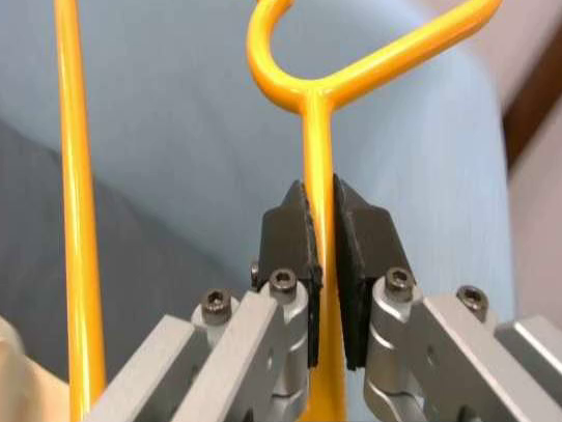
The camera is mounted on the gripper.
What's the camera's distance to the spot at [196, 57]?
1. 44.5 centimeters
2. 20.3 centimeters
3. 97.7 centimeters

1

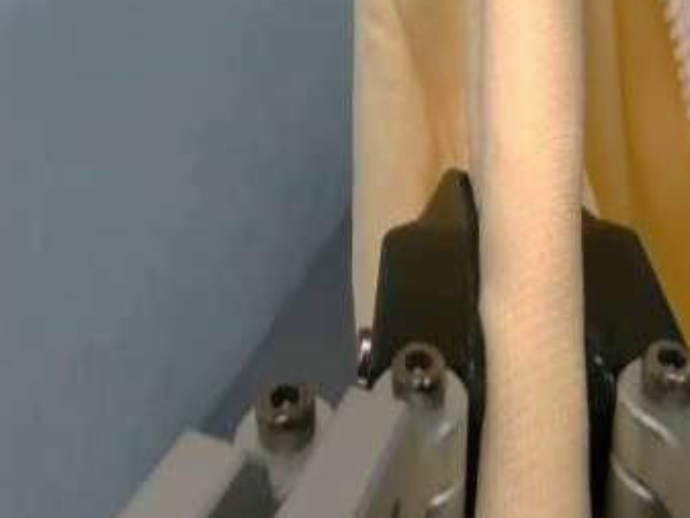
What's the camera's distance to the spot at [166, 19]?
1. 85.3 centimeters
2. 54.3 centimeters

2

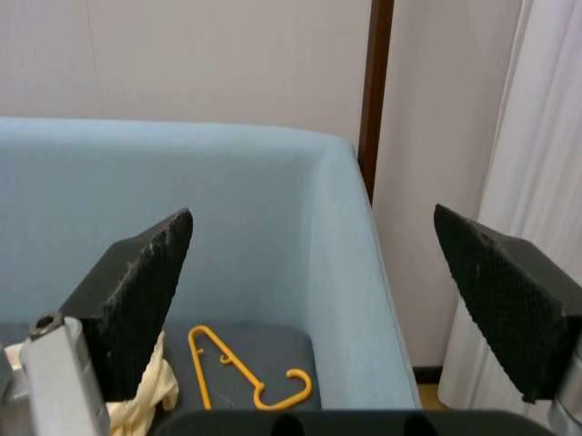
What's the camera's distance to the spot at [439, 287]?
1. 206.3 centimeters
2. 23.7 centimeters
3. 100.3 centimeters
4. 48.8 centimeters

3

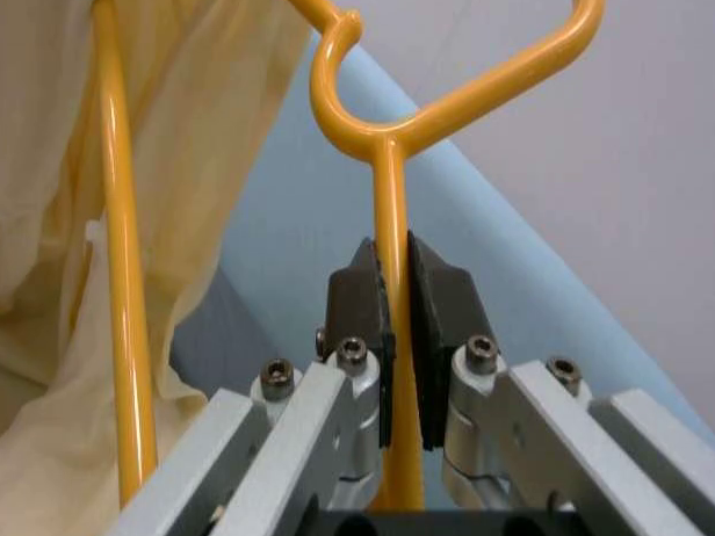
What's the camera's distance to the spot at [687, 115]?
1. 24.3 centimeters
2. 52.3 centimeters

2

